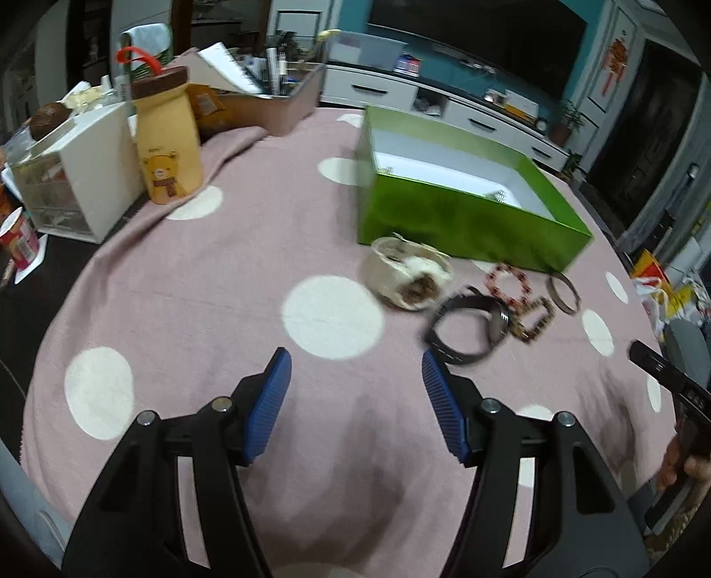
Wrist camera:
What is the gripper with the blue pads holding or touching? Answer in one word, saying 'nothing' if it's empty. Nothing
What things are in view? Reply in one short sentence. There is an open green box, a small pale container, a black watch, some bracelets, a yellow bottle with a bear on it and a bin of odds and ends on a spotted cloth, with a TV and white drawers behind.
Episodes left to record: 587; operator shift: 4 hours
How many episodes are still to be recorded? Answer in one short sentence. There are 587 episodes left to record.
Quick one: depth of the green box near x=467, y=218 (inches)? 8.6 inches
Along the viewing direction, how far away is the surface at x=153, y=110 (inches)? 6.2 inches
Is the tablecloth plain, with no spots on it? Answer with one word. No
